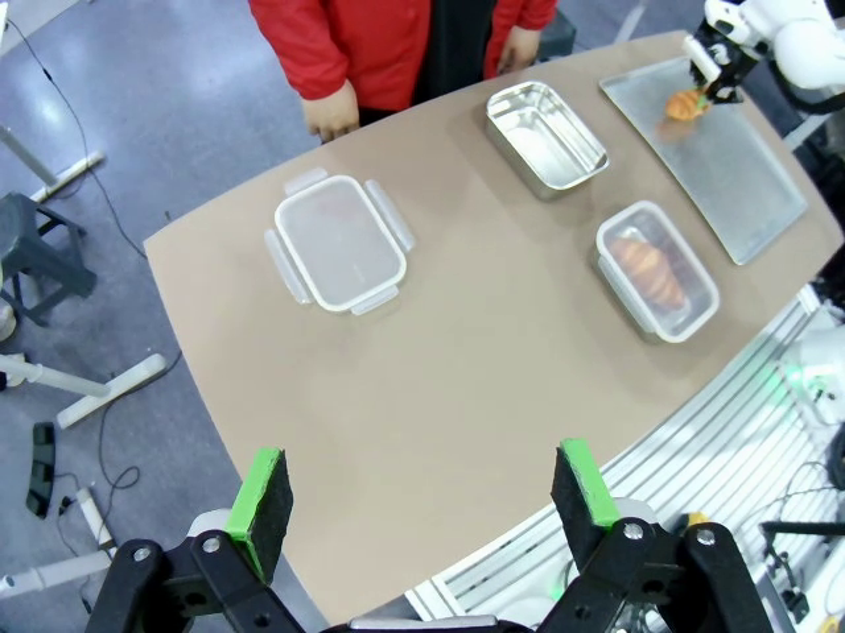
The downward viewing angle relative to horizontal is 73°.
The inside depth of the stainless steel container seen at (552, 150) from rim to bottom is 5 cm.
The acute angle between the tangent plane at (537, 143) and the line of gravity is 89°.
